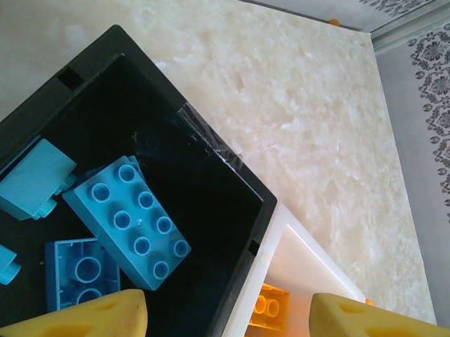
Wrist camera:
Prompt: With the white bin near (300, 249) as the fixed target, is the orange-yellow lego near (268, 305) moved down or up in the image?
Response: up

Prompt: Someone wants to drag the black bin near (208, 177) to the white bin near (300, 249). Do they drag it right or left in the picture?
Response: right

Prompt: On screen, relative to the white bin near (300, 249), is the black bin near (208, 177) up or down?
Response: up

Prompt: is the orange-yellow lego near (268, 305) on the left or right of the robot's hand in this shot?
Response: right

